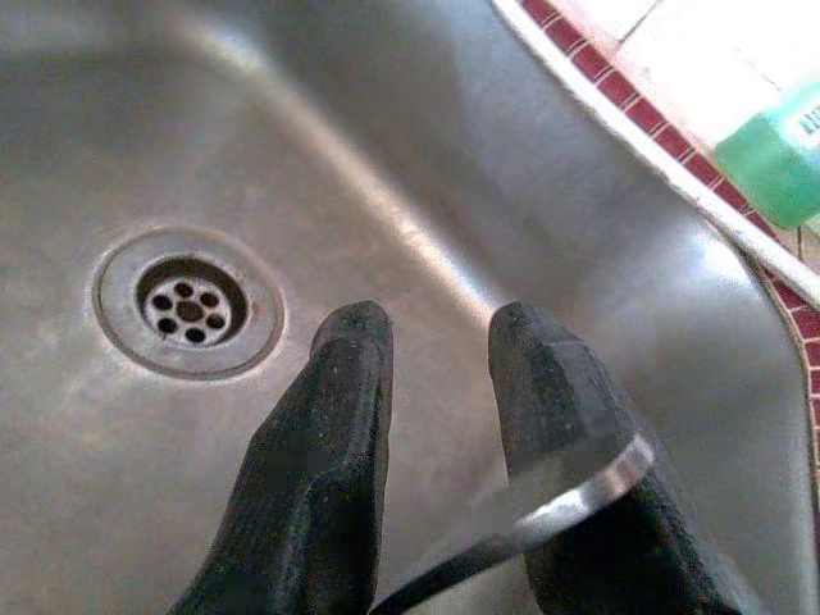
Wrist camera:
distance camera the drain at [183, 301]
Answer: 25.9 cm
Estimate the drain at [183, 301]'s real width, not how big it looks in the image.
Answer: 8.8 cm
